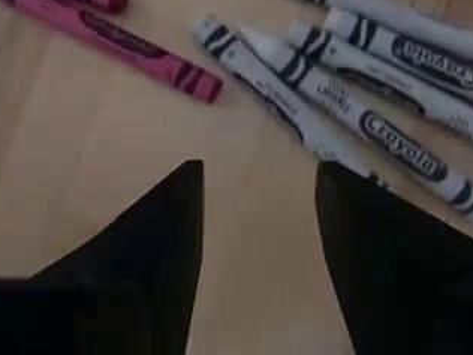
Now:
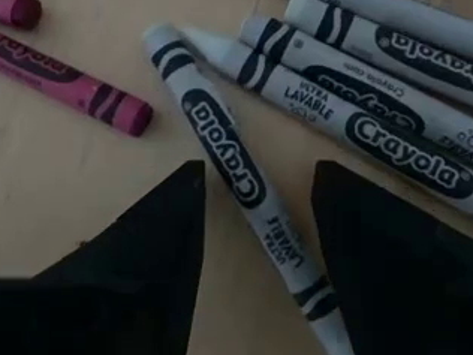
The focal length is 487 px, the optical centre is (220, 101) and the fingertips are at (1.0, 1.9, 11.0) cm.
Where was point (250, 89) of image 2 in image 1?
[291, 82]
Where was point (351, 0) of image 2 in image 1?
[375, 15]
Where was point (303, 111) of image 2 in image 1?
[329, 105]
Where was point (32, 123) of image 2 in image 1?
[121, 92]
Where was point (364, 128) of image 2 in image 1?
[372, 122]
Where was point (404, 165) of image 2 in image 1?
[398, 154]
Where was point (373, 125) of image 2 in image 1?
[379, 121]
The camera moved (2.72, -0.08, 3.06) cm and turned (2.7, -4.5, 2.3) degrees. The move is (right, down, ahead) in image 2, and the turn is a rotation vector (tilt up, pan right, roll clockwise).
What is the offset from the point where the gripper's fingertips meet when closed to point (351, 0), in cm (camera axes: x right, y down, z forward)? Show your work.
Same point in image 1: (375, 15)
Lens distortion: small
Without the rotation = (375, 15) rotated by (-2.7, 4.5, -2.3) degrees = (414, 29)
Shift in x = 414 - 351 = 63 px
Pixels from centre = 414 - 220 = 194 px
Depth = (focal length * move right - pixels from centre * move ahead) / shift = (487 * 2.72 - 194 * 3.06) / 63 = (1324.64 - 593.64) / 63 = 731 / 63 = 11.6 cm
Right of the camera = (x - centre x) * depth / focal length = (351 - 220) * 11.6 / 487 = 3.1 cm
Down from the camera = (y - centre y) * depth / focal length = (0 - 101) * 11.6 / 487 = -2.4 cm
From the fingertips = (right, down, depth) - fingertips = (3.1, -2.4, 11.6) - (1.0, 1.9, 11.0) = (2.1, -4.3, 0.6) cm
Between the fingers? no
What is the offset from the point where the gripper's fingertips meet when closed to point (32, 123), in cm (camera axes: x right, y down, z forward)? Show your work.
Same point in image 1: (121, 92)
Lens distortion: small
Without the rotation = (121, 92) rotated by (-2.7, 4.5, -2.3) degrees = (160, 118)
Shift in x = 160 - 32 = 128 px
Pixels from centre = 160 - 220 = -60 px
Depth = (focal length * move right - pixels from centre * move ahead) / shift = (487 * 2.72 - (-60) * 3.06) / 128 = (1324.64 - (-183.6)) / 128 = 1508.24 / 128 = 11.8 cm
Right of the camera = (x - centre x) * depth / focal length = (32 - 220) * 11.8 / 487 = -4.6 cm
Down from the camera = (y - centre y) * depth / focal length = (123 - 101) * 11.8 / 487 = 0.5 cm
From the fingertips = (right, down, depth) - fingertips = (-4.6, 0.5, 11.8) - (1.0, 1.9, 11.0) = (-5.6, -1.4, 0.8) cm
Between the fingers? no
